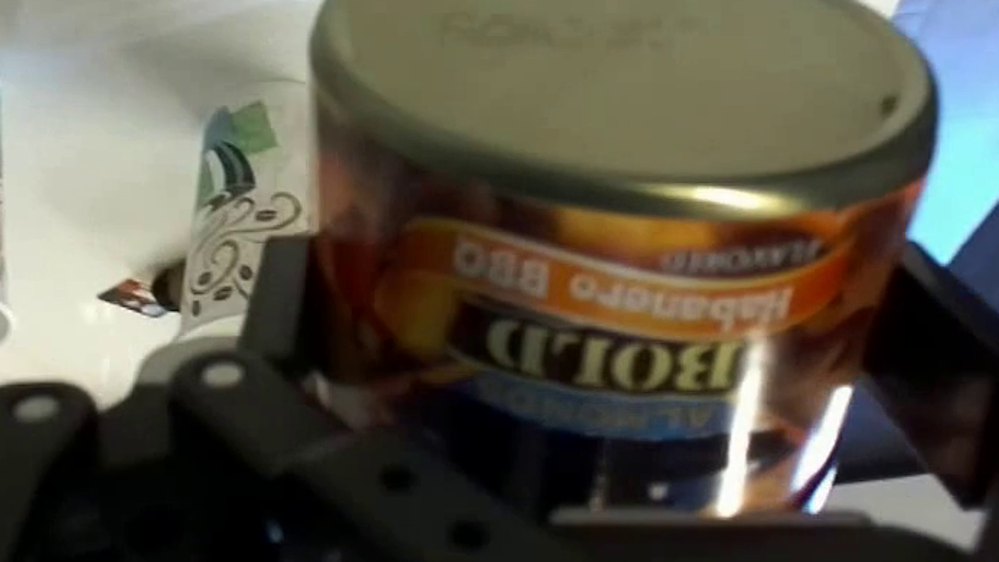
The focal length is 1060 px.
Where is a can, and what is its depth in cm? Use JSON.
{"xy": [627, 121], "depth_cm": 11.4}
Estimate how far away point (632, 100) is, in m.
0.12
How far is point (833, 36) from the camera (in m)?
0.13
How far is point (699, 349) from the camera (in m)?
0.11
